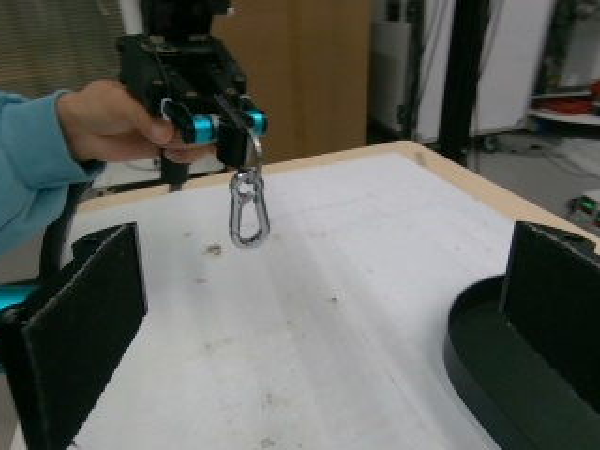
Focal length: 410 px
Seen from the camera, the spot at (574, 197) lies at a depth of 198 centimeters.
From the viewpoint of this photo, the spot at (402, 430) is 27 centimeters away.
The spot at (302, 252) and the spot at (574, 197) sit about 201 centimeters from each other.
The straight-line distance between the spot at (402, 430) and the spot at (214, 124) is 22 centimeters.
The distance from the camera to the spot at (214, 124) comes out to 22 centimeters.
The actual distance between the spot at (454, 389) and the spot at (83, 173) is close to 33 centimeters.
